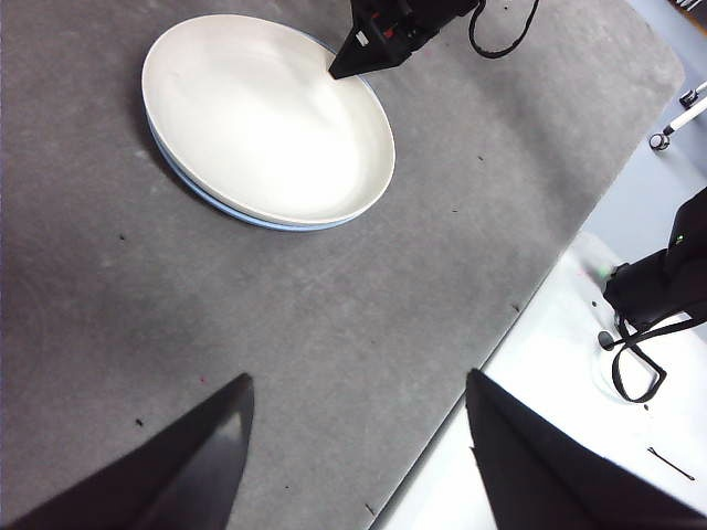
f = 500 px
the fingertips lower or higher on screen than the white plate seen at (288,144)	Lower.
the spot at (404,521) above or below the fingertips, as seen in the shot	Below.
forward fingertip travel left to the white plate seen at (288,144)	32.6 centimetres.
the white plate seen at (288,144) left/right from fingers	6.2 centimetres to the left.
